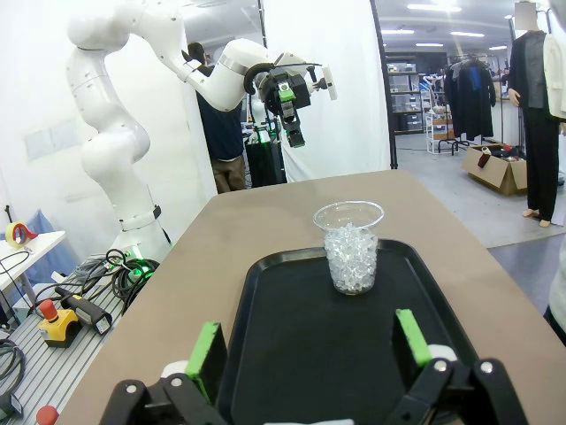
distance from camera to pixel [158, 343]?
1.3 feet
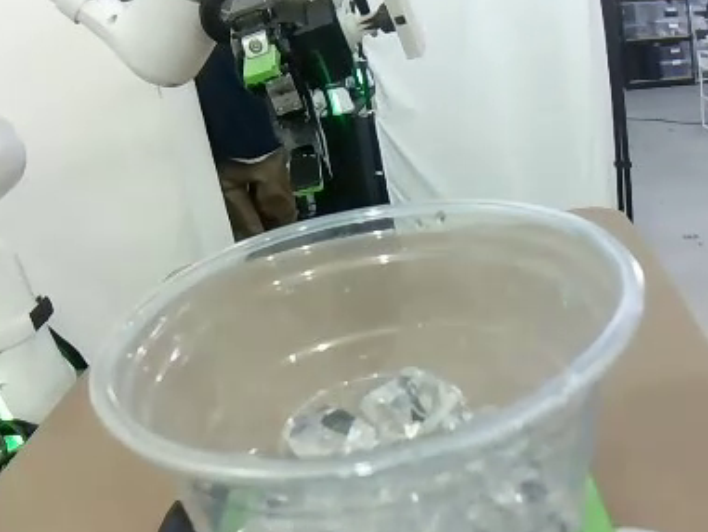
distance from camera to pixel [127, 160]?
5.6 feet
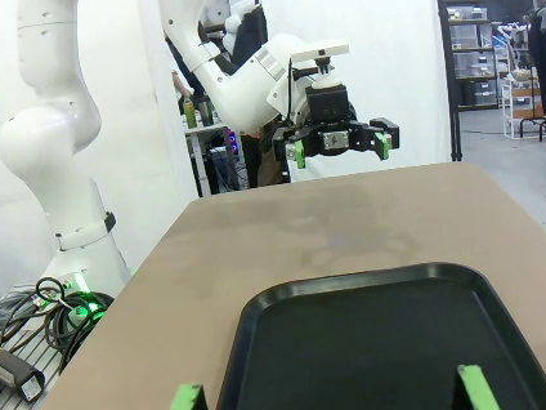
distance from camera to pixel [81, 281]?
2.6 feet
